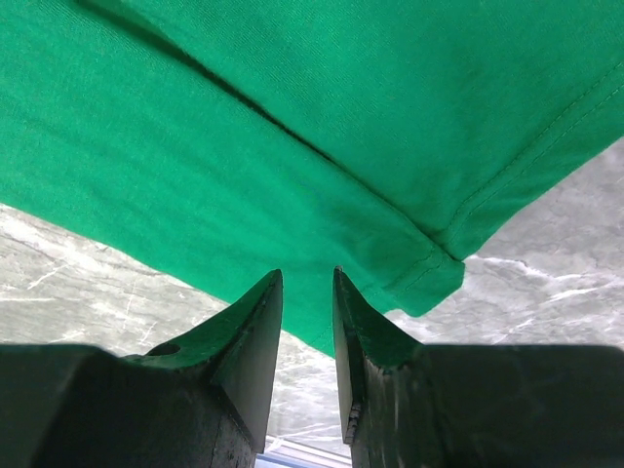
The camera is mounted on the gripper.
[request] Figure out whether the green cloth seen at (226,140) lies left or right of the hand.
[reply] left
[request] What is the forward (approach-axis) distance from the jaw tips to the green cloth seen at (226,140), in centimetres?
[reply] 3.6 centimetres
